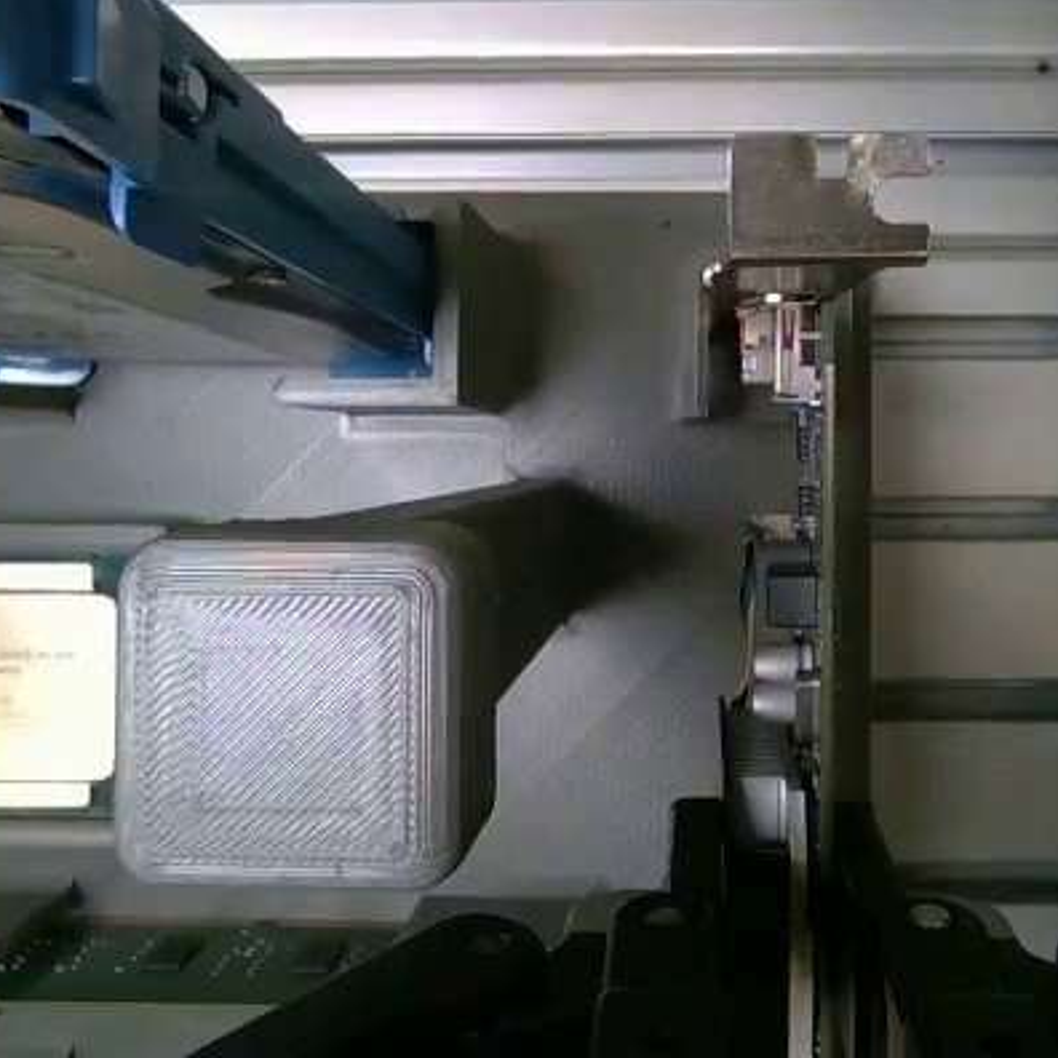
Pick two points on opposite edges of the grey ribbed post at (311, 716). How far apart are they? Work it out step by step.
True size ~ 2.8 cm
Edge pixels: (309, 886), (315, 528)
Apparent size = sqrt((315 - 309)**2 + (886 - 528)**2) = 358 px
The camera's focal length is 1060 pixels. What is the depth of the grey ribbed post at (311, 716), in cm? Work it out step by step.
Depth = focal length * true size / apparent size = 1060 * 2.8 / 358 = 8.3 cm
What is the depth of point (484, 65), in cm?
23.3
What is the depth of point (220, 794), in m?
0.082
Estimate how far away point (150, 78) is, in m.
0.091
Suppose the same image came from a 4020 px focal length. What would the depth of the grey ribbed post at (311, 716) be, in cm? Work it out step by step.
Depth = focal length * true size / apparent size = 4020 * 2.8 / 358 = 31.4 cm
